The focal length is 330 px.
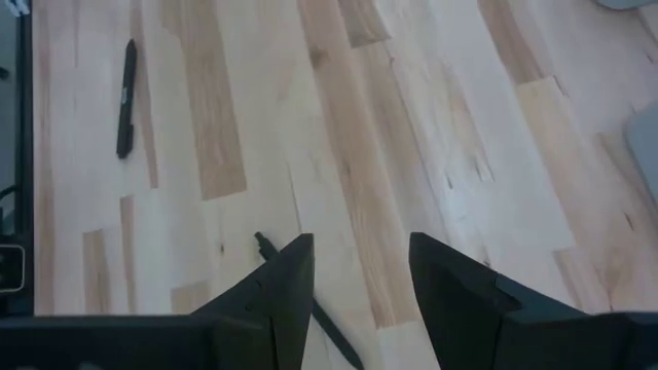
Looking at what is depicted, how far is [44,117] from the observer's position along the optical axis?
37.0 cm

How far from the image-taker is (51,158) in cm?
35.6

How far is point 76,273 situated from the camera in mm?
321

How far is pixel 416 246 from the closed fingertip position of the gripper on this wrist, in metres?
0.02

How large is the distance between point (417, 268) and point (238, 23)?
1.176 feet

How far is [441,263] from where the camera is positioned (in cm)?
8.1

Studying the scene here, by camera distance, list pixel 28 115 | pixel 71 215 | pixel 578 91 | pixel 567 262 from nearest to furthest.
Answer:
pixel 567 262
pixel 578 91
pixel 71 215
pixel 28 115

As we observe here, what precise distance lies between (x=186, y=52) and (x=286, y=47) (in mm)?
113

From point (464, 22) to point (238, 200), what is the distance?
28.1cm

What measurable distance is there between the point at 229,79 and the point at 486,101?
0.26 meters

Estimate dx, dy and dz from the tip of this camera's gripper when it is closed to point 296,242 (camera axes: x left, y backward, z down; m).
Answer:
(0.021, 0.011, -0.002)

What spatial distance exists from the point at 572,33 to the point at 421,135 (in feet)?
0.56

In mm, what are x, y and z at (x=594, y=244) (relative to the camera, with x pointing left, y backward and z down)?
(-212, -265, 46)

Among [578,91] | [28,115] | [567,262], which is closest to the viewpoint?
[567,262]

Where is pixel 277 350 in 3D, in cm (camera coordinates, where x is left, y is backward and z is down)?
(1.0, -6.1, 3.0)

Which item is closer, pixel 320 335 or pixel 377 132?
pixel 320 335

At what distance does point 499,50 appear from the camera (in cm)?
31.4

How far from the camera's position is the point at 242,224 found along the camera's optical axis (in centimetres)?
31.0

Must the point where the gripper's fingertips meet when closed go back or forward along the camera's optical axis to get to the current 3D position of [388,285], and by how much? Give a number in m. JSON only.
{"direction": "forward", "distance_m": 0.171}

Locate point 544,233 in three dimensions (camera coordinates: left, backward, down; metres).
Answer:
(-0.176, -0.272, 0.039)

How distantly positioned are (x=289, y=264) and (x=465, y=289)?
0.04m

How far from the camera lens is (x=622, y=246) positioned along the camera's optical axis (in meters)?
0.26

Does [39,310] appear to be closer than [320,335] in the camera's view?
No

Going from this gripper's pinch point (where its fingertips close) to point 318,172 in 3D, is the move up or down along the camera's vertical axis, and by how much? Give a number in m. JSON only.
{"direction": "up", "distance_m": 0.032}

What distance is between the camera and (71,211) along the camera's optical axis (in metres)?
0.34

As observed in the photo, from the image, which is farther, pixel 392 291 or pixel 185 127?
pixel 185 127

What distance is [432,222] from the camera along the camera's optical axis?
287mm
